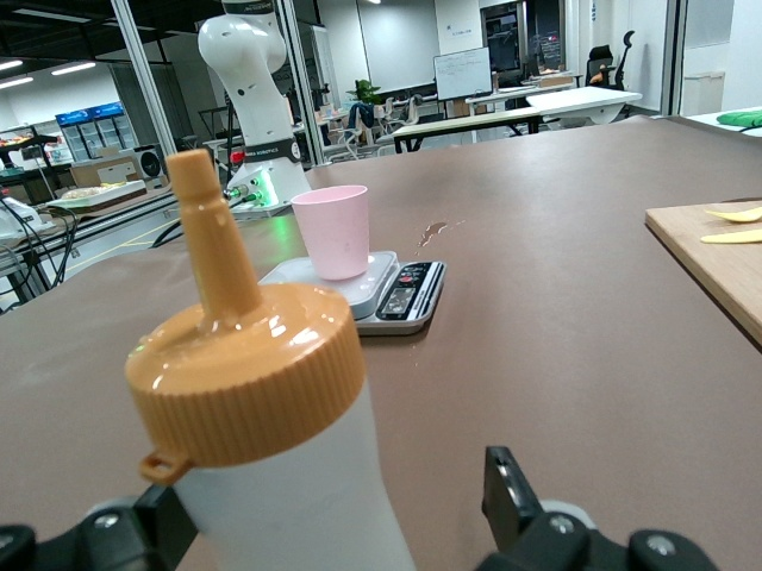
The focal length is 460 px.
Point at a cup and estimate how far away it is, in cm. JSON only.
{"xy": [331, 214], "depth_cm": 43.1}
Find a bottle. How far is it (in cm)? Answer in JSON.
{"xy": [250, 383], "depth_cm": 8.3}
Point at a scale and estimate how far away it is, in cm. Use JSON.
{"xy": [393, 300], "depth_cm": 44.2}
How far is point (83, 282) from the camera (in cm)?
76.3
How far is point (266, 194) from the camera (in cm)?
103.3
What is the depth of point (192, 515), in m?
0.10
